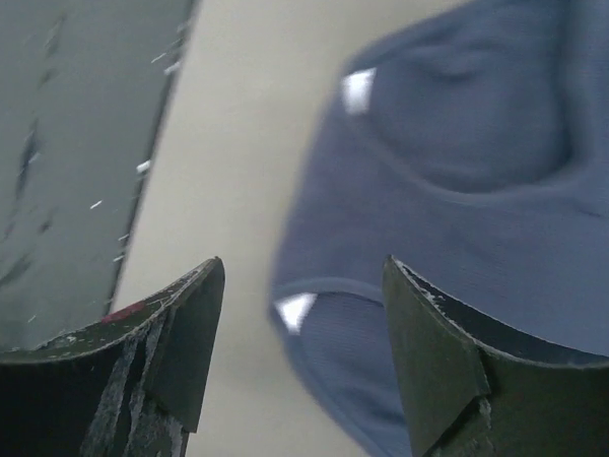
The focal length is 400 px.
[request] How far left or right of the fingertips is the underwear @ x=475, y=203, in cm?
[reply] right: 9.0 cm
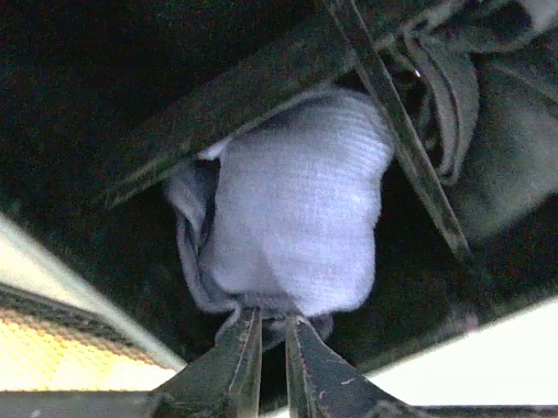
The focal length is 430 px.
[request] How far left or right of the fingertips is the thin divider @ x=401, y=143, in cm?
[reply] right: 3.3 cm
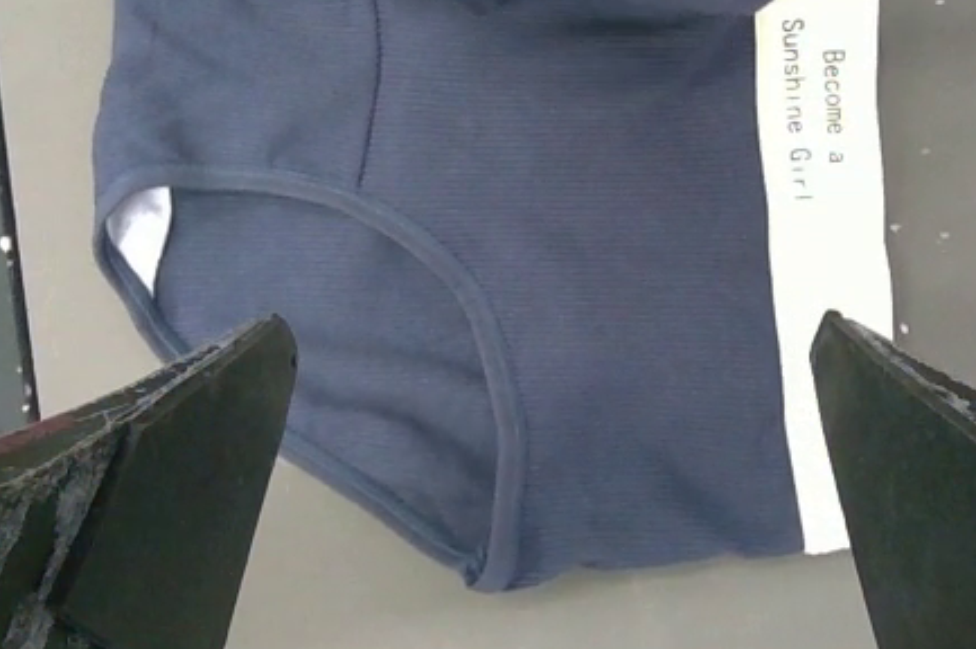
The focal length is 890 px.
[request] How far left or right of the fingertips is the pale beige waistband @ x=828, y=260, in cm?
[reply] right: 8.1 cm
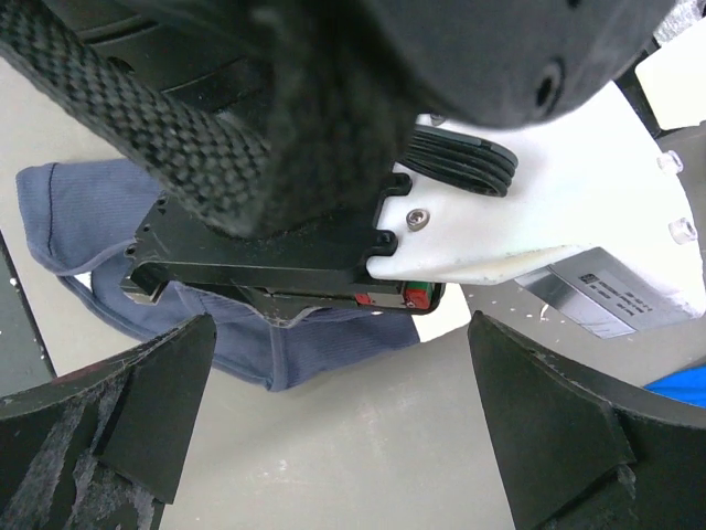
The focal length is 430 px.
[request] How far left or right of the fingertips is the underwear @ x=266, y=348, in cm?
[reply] left: 5.1 cm
